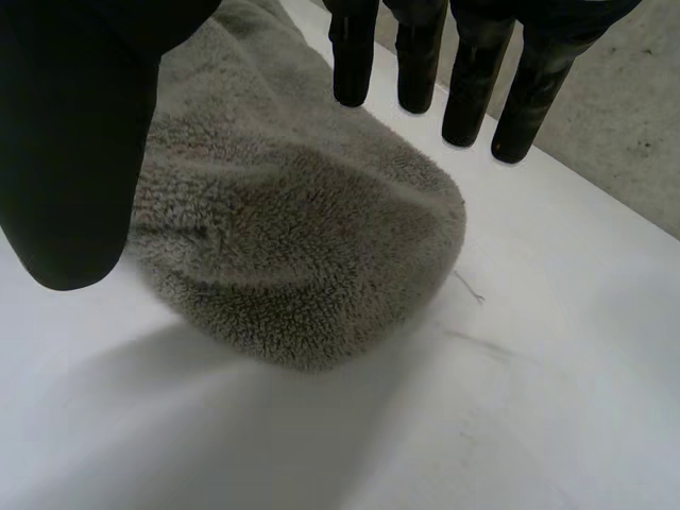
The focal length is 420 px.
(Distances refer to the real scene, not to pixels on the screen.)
How far are pixel (629, 28) and pixel (651, 452) from each other? Tell me briefly. 55.8 centimetres
How far is pixel (626, 106) to pixel (677, 232)? Tell me briefly. Roughly 18.3 centimetres in a straight line.
what is distance between pixel (561, 123) and pixel (596, 71)
Tell me briefly. About 7.8 centimetres, straight-line.
More than 34 centimetres between the camera and pixel (626, 106)? Write 1 for yes and 0 for no. 1
Guess how far pixel (596, 71) is from the lens. Tell me briefly. About 57.3 centimetres from the camera.
Tell me which of pixel (639, 392) and pixel (561, 123) is more distant from the lens. Tell me briefly. It's pixel (561, 123).
